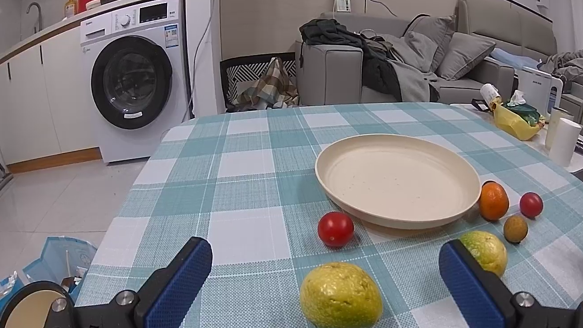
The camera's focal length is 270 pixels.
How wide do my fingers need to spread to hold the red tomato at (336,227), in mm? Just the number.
33

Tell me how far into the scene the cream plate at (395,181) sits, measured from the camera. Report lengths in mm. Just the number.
343

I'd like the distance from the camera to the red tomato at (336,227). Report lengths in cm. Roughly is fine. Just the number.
24

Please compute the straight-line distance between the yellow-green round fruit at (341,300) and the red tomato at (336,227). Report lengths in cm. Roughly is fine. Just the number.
9

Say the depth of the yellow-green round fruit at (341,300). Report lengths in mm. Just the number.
147

